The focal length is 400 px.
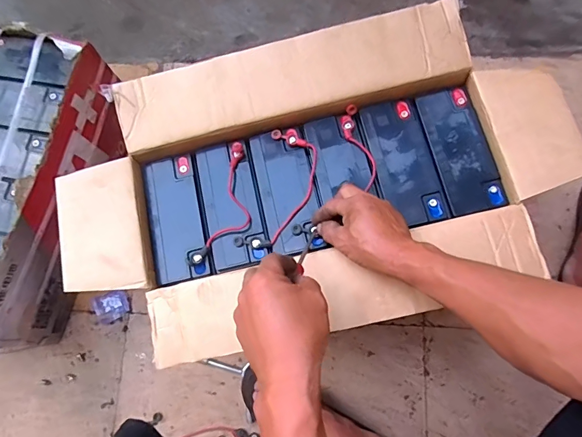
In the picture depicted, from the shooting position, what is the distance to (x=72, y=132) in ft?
2.004

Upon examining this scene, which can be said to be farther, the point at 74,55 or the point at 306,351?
the point at 74,55

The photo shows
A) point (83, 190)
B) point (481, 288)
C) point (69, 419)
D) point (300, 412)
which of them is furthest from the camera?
point (69, 419)

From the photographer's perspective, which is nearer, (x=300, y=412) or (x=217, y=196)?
(x=300, y=412)

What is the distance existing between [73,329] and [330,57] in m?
0.613

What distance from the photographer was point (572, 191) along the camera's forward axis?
25.98 inches

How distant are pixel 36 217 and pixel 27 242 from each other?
37mm

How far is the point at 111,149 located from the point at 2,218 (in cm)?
19.7

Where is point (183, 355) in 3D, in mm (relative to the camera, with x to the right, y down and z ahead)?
(-125, 160, 471)

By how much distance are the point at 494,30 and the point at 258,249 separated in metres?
0.622

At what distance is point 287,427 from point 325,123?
0.393m

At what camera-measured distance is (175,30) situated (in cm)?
83.0

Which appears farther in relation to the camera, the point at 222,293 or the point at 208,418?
the point at 208,418

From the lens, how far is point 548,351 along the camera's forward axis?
298 millimetres

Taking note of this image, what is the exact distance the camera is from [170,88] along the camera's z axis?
1.748ft

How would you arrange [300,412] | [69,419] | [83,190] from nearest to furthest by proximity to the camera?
[300,412] < [83,190] < [69,419]

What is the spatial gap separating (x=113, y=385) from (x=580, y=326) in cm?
66.7

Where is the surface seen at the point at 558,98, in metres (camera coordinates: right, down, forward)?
(0.331, -0.148, 0.499)

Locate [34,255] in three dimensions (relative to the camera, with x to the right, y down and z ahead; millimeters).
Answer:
(-375, 54, 590)

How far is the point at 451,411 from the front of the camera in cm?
61.1

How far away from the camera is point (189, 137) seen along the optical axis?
1.781 feet

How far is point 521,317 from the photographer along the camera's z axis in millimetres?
314

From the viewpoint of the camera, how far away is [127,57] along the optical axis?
0.825m
